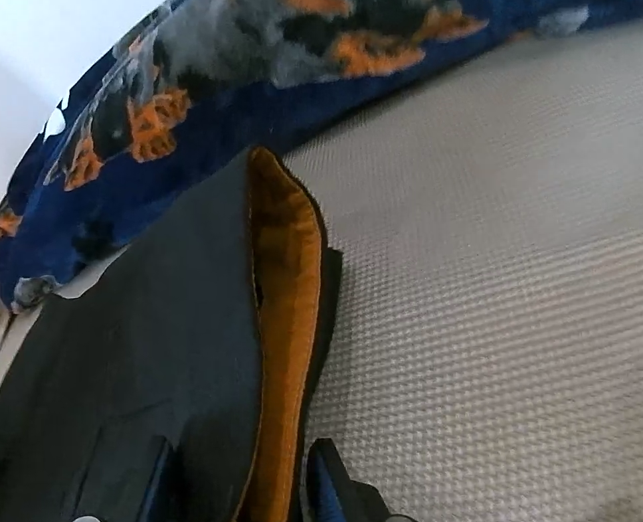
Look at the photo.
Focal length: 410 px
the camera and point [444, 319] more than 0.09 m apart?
yes
